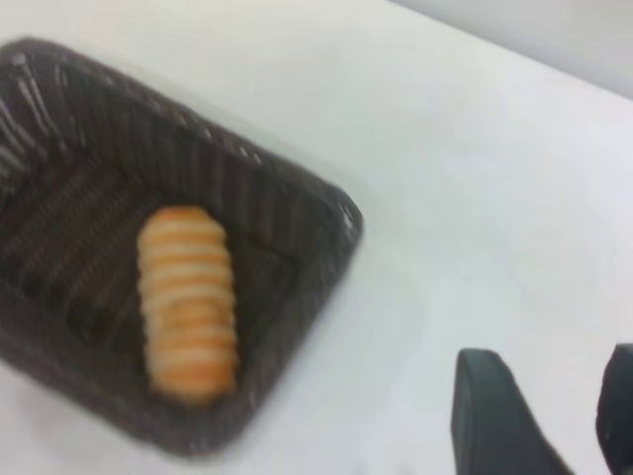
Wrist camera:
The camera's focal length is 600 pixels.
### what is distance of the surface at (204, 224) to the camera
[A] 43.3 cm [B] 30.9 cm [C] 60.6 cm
A

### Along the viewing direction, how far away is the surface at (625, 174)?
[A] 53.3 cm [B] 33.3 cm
A

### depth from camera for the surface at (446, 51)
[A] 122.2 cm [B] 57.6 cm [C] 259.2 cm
B

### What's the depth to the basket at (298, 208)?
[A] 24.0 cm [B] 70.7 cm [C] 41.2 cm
C

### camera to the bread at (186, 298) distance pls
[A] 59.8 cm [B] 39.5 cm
B

